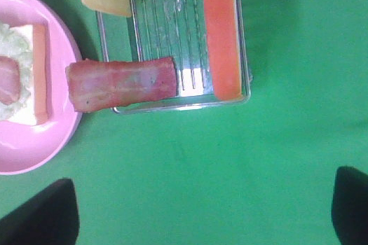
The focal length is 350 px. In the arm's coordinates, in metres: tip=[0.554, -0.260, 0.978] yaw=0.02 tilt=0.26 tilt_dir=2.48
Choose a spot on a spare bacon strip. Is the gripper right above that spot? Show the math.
Spare bacon strip: at (121, 82)
Where the gripper would land: (240, 91)
Offset right in the image ≈ -0.111 m
Offset up in the image ≈ 0.010 m
Image right, in the arm's axes = (cos(yaw), sin(yaw)) = (cos(0.02), sin(0.02)) = (1.000, 0.020)
Image up, in the arm's axes = (-sin(yaw), cos(yaw)) = (-0.020, 1.000)
Move = offset right · image right + offset up · image up = -0.111 · (1.000, 0.020) + 0.010 · (-0.020, 1.000) = (-0.111, 0.008) m
New position = tip + move = (0.554, -0.260) + (-0.111, 0.008) = (0.443, -0.252) m
Distance to move = √((-0.111)² + 0.008²) = 0.111 m
Lined up (within 0.02 m)? 0.111 ≥ 0.02, so no
